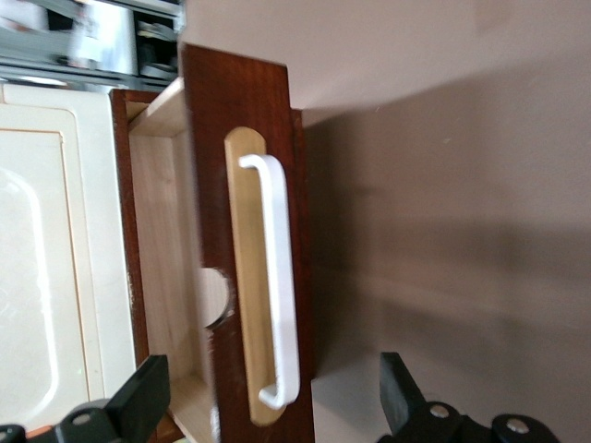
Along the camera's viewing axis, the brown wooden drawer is 36 centimeters out.
